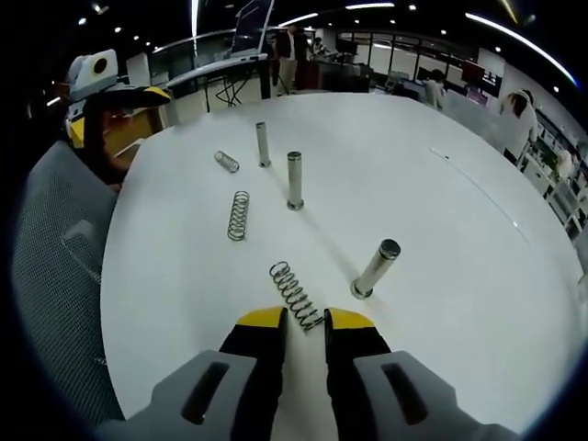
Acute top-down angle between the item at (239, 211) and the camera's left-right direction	86°
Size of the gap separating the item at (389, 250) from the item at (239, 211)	9.9 cm
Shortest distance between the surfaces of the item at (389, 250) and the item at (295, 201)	8.8 cm
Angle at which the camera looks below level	48°
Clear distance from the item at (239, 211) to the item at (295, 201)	4.0 cm
